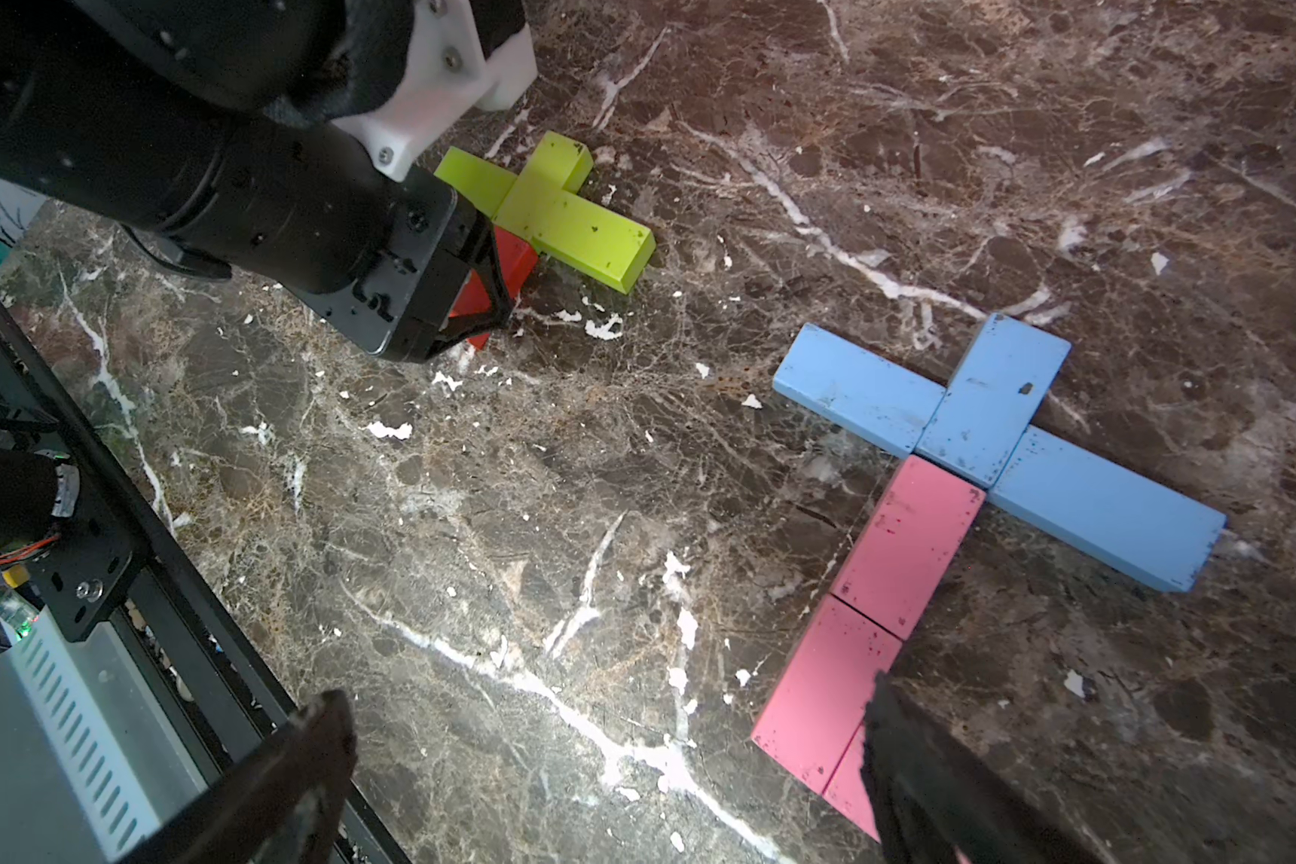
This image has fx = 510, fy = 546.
The real-world length of the pink block at x=900, y=557 comes to approximately 6.0 centimetres.
The nearer to the camera, of the red block at x=518, y=256 and the pink block at x=900, y=557, is the pink block.
